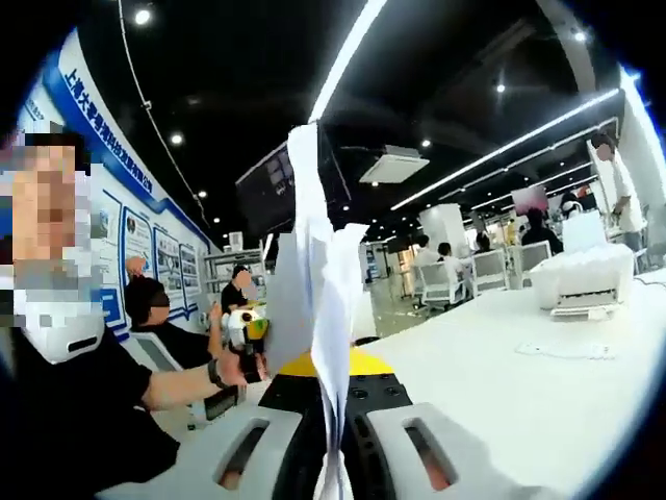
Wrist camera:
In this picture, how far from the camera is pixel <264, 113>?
2.11 meters

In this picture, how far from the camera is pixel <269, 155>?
0.89 meters

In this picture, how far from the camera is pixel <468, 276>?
2.56 meters

